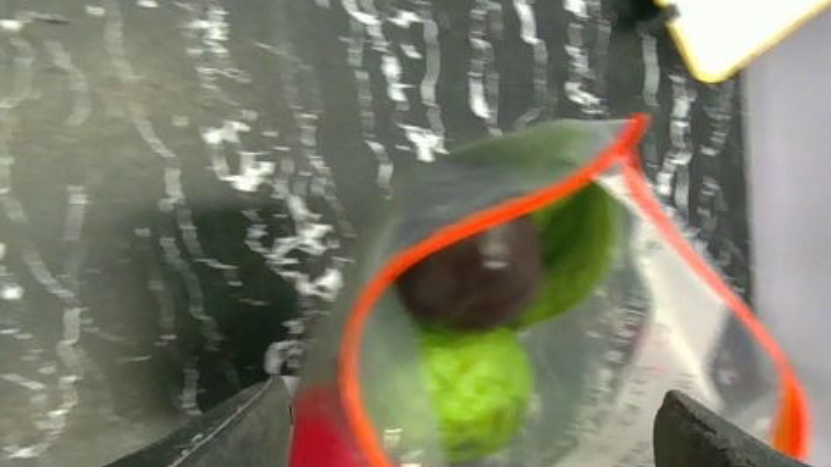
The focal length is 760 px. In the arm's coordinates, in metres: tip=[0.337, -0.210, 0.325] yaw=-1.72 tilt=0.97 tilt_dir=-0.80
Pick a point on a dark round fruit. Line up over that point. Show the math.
Dark round fruit: pixel (468, 287)
Spot straight below the gripper: (72, 266)
Offset right in the picture ≈ 0.064 m
Offset up in the picture ≈ 0.009 m, after correcting for the viewing angle (in raw pixels, the point is below the landing spot)
Picture right, in the arm's axes = (cos(yaw), sin(yaw)) = (cos(-1.72), sin(-1.72)) = (-0.149, -0.989)
Picture up, in the arm's axes = (-sin(yaw), cos(yaw)) = (0.989, -0.149)
Move = offset right × picture right + offset up × picture up = 0.064 × (-0.149, -0.989) + 0.009 × (0.989, -0.149) = (-0.001, -0.065) m
Target = tip + move = (0.337, -0.210) + (-0.001, -0.065) = (0.336, -0.275) m
Length of the move = √((-0.001)² + (-0.065)²) = 0.065 m
Lined up before moving (within 0.02 m)? 0.065 ≥ 0.02, so no
